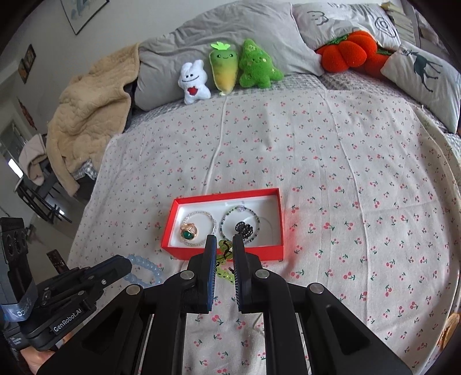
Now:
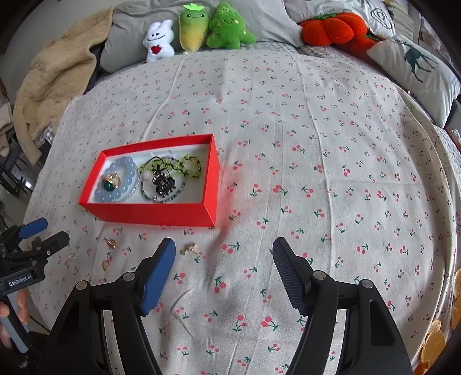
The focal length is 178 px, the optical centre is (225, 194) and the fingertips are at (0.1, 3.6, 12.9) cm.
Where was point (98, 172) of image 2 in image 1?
[173, 219]
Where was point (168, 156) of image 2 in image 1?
[240, 205]
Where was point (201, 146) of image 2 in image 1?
[270, 197]
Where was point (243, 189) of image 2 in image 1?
[302, 229]
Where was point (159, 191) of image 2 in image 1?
[240, 237]
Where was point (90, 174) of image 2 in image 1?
[168, 222]
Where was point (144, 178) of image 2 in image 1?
[222, 225]
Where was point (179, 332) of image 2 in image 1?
[260, 341]
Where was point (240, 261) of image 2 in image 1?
[305, 283]
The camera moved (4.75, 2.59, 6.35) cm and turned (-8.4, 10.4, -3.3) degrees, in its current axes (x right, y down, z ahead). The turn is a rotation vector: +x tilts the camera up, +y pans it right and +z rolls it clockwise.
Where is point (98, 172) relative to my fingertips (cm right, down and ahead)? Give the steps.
Match in image 1: (173, 219)
Lens distortion: too large to triangulate
Depth by eye ~ 21.2 cm
Right of the camera ~ -18.9 cm
Down from the camera ~ -3.4 cm
Offset = (right, down, depth) - fingertips = (-18.9, -3.4, 21.2) - (0.1, 3.6, 12.9) = (-19.0, -7.0, 8.3) cm
If I closed now, would that point be between the fingertips? no
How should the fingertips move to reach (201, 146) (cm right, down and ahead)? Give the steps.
Match in image 1: (270, 197)
Lens distortion: small
Without the rotation = (270, 197) rotated by (8.4, -10.4, 3.3) degrees = (237, 173)
Disparity in x = 237 - 201 = 36 px
Pixels from centre = 237 - 225 = 12 px
Depth = (focal length * move right - pixels from centre * move ahead) / disparity = (178 * 4.75 - 12 * 6.35) / 36 = (845.5 - 76.2) / 36 = 769.3 / 36 = 21.4 cm
Right of the camera ~ -2.9 cm
Down from the camera ~ -6.0 cm
Offset = (right, down, depth) - fingertips = (-2.9, -6.0, 21.4) - (0.1, 3.6, 12.9) = (-3.0, -9.6, 8.5) cm
If I closed now, would that point be between the fingertips? no
